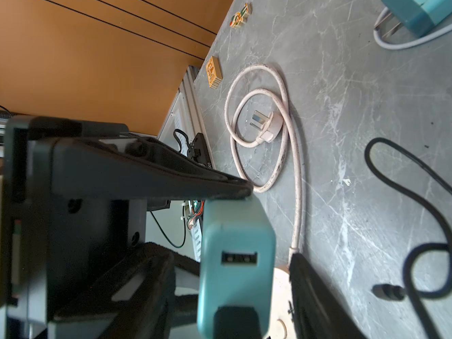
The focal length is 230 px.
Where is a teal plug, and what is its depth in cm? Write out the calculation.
Position in the image: (236, 255)
Edge pixels: (200, 265), (273, 270)
Span in the image = √((273 − 200)² + (270 − 265)²) = 73 px
True span ≈ 2.5 cm
Depth = focal length × true span ÷ span in the image = 230 × 2.5 ÷ 73 = 7.9 cm
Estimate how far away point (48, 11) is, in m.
0.451
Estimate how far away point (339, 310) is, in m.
0.065
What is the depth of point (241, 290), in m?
0.078
